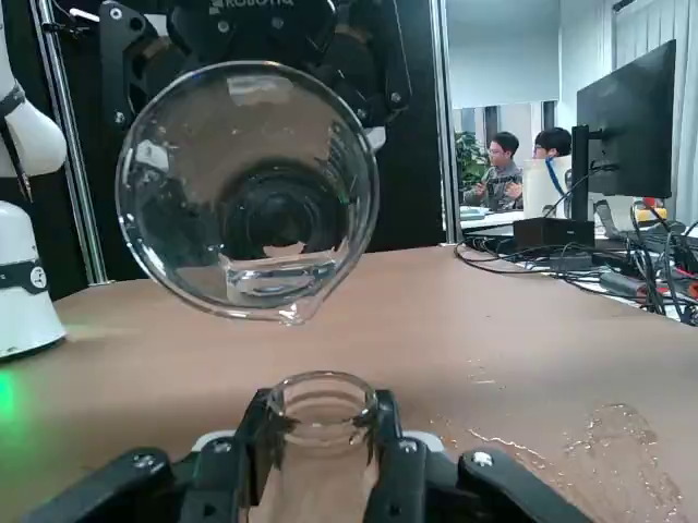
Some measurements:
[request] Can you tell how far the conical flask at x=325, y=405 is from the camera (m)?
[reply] The depth is 0.156 m.
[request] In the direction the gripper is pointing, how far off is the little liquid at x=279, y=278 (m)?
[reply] Around 0.052 m to go.
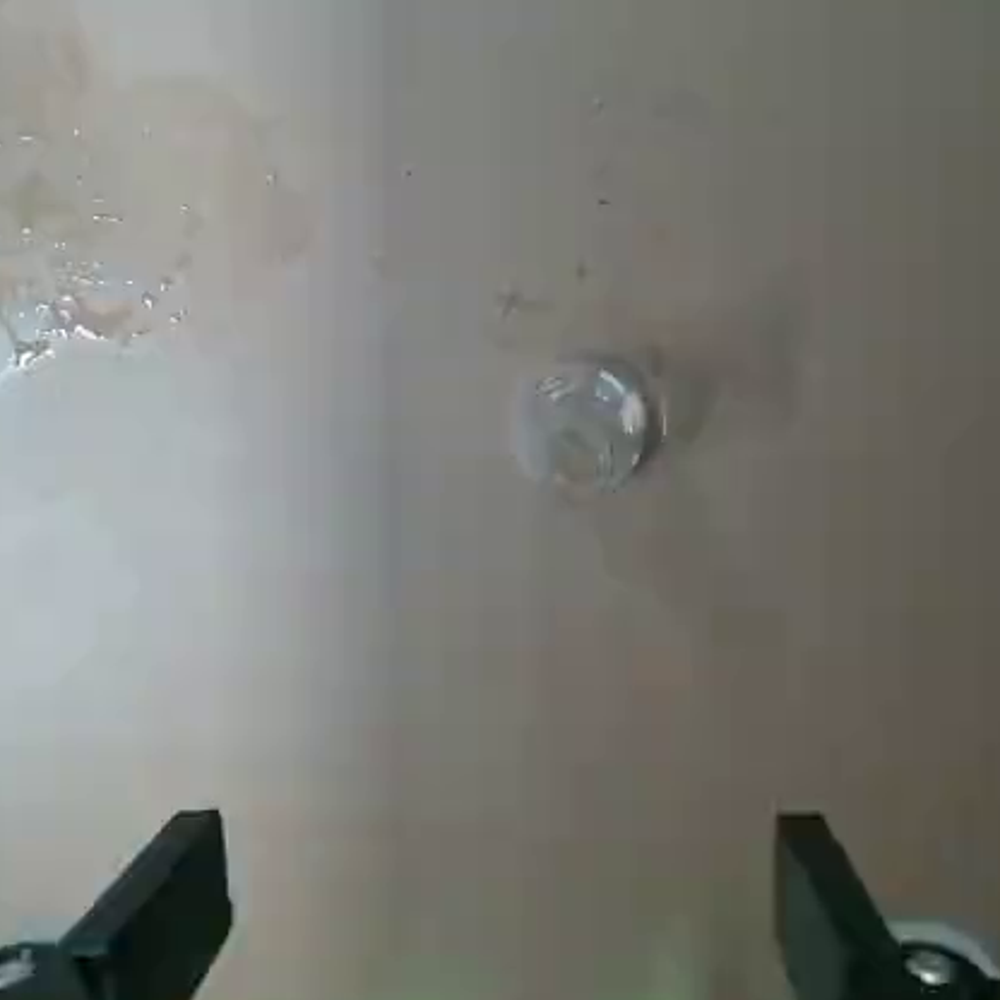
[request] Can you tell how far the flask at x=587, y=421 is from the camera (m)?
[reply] The depth is 0.589 m.
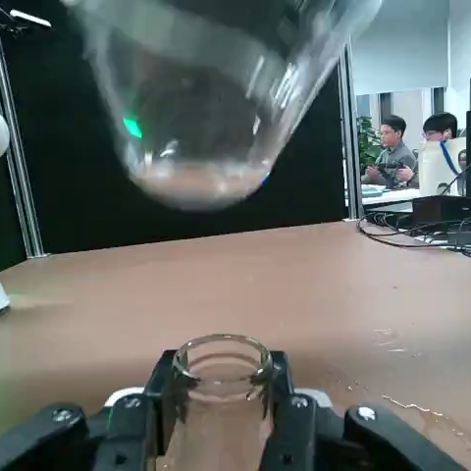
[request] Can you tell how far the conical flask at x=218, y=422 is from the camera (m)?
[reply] The depth is 0.124 m.
